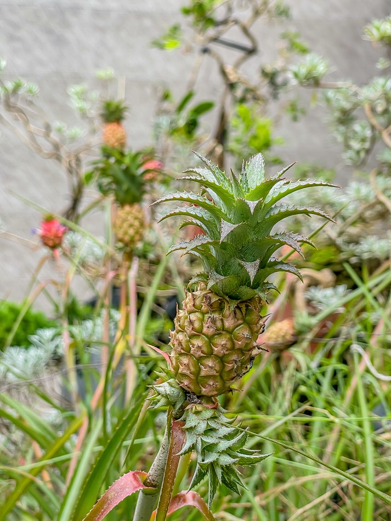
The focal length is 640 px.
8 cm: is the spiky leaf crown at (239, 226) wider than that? yep
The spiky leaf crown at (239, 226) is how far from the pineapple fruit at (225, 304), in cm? 4.8 cm
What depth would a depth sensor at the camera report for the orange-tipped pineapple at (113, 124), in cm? 93.1 cm
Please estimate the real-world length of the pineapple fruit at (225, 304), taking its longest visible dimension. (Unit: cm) 21.0 cm
